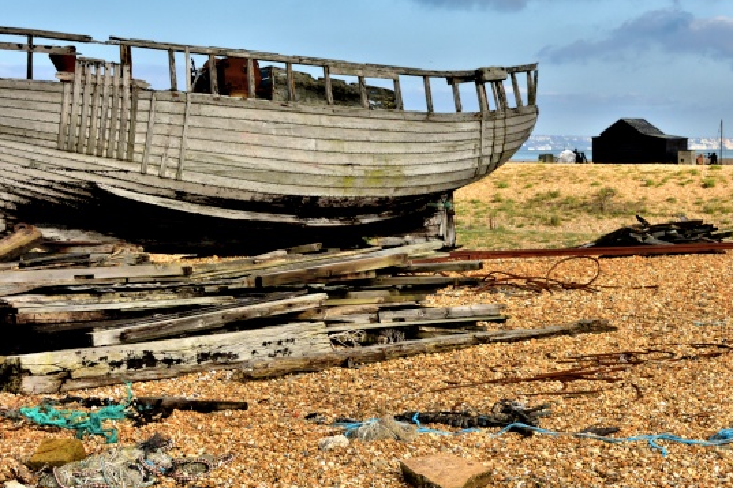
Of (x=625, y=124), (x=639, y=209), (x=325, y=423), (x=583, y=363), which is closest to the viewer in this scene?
(x=325, y=423)

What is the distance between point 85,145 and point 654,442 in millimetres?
10593

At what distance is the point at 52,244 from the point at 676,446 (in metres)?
11.3

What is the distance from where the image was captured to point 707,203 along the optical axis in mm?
34716

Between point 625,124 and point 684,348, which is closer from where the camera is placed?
point 684,348

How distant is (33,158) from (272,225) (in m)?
4.37

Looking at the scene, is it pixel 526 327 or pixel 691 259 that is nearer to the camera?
pixel 526 327

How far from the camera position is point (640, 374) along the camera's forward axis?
10971mm

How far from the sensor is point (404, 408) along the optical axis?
32.3ft

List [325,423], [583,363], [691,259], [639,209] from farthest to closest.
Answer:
[639,209]
[691,259]
[583,363]
[325,423]

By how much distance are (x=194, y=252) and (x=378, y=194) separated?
148 inches

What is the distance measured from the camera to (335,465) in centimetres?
795

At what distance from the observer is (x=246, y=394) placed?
10.6 meters

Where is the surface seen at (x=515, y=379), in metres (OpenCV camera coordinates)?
(1.75, 1.60, 10.96)

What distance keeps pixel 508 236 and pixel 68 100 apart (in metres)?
17.4

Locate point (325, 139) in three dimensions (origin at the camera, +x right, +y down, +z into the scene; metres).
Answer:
(-0.73, -1.90, 17.38)

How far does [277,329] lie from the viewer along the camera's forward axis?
1201cm

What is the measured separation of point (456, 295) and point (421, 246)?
3.01m

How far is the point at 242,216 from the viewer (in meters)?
17.2

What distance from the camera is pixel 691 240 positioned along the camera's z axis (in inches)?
956

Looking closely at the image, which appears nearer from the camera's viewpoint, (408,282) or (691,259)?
(408,282)

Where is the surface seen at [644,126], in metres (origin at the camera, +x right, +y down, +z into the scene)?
(18.65, -7.91, 62.23)

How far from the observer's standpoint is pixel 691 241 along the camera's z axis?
2412 cm
